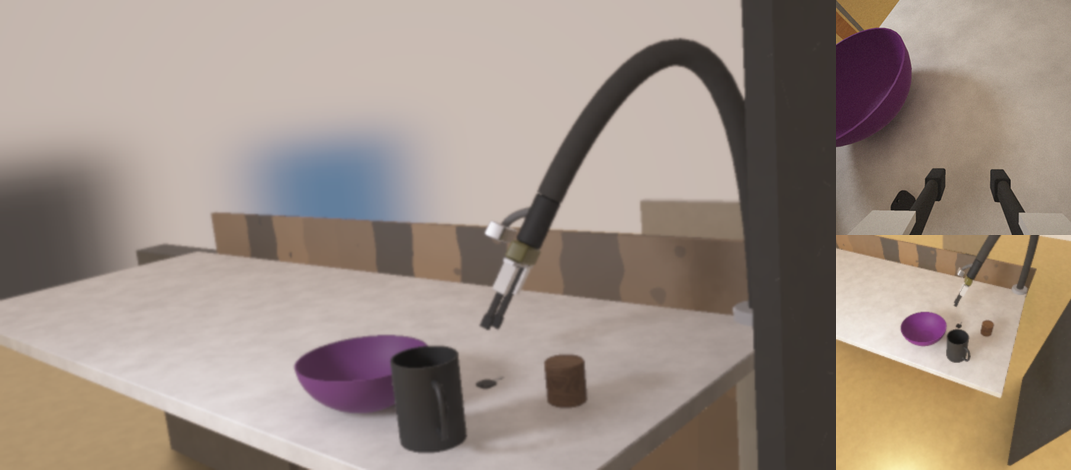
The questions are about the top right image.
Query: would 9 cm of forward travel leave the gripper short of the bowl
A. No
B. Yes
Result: B. Yes
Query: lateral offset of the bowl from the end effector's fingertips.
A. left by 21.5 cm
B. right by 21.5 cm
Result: A. left by 21.5 cm
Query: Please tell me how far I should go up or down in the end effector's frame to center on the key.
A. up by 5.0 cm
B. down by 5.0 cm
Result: B. down by 5.0 cm
